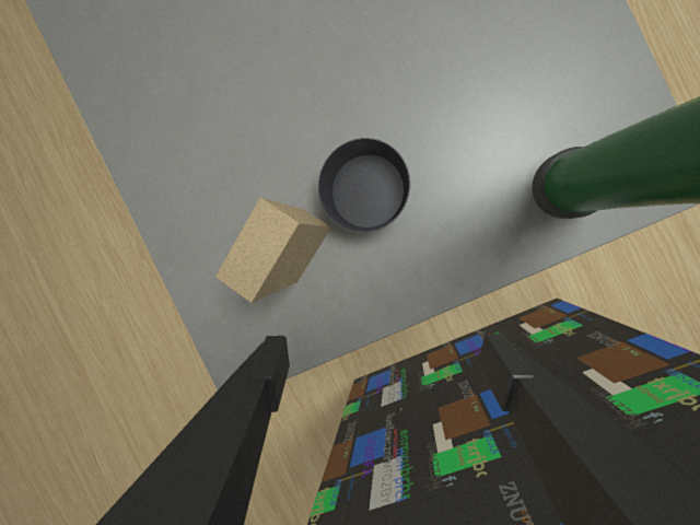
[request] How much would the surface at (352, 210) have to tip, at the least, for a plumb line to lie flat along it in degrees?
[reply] 90 deg
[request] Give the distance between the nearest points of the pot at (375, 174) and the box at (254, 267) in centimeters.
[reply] 1.5 cm
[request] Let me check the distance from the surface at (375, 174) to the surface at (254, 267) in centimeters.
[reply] 22.5 cm
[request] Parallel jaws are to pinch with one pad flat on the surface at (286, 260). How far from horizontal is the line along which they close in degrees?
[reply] 0 deg
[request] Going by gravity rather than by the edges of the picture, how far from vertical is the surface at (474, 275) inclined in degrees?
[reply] 90 deg
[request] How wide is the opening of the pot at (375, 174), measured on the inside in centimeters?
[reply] 12.0 cm
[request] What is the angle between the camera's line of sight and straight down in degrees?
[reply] 11 deg
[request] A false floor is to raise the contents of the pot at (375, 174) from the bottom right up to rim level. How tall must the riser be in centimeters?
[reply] 5.0 cm
